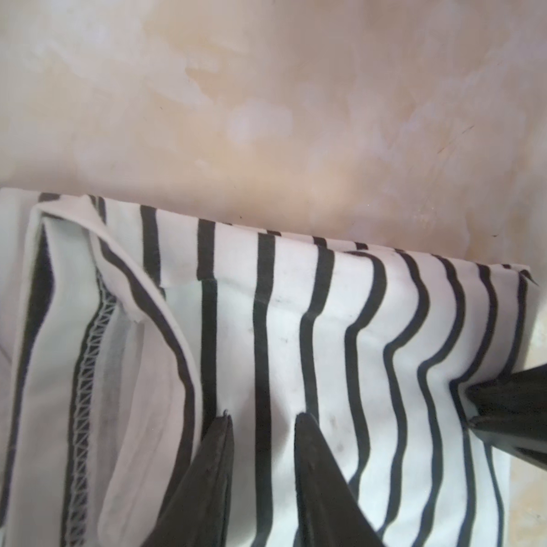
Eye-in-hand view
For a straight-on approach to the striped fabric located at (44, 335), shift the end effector 60 mm to the left and 32 mm up.
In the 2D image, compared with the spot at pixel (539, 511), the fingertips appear higher.
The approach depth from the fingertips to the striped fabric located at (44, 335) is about 8 mm.
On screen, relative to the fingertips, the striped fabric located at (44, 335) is higher.
